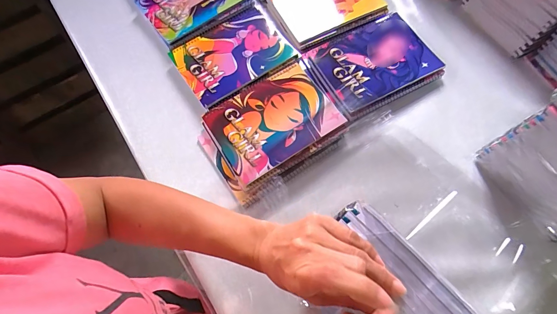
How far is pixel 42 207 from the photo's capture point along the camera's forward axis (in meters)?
0.247

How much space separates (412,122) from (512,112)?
0.187 m

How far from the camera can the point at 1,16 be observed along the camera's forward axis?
1.051 m

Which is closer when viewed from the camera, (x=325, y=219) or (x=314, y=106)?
(x=325, y=219)

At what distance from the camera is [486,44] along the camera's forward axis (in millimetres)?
586

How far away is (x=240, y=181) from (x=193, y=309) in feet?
0.648

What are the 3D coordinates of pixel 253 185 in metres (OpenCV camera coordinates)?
(-0.039, 0.044, 0.477)

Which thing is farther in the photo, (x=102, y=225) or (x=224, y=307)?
(x=224, y=307)

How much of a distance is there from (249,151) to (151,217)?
21.5 cm

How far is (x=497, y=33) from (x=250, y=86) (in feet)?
1.518

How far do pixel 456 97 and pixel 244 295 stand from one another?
0.482 metres

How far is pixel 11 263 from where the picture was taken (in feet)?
0.681

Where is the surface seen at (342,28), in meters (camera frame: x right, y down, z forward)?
(0.123, -0.244, 0.582)

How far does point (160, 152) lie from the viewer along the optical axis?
1.722ft

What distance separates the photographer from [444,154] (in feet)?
1.630

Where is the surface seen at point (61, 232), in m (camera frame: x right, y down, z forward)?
(-0.183, 0.063, 0.256)

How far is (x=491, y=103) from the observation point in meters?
0.540

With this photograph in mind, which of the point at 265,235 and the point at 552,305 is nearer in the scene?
the point at 265,235

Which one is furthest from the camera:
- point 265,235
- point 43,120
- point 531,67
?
point 43,120

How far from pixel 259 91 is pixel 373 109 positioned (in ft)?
0.655

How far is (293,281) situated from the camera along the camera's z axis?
22.6 centimetres

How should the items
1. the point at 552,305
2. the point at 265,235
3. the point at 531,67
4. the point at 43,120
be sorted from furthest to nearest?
the point at 43,120
the point at 531,67
the point at 552,305
the point at 265,235

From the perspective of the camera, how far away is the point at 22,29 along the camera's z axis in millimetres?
1095
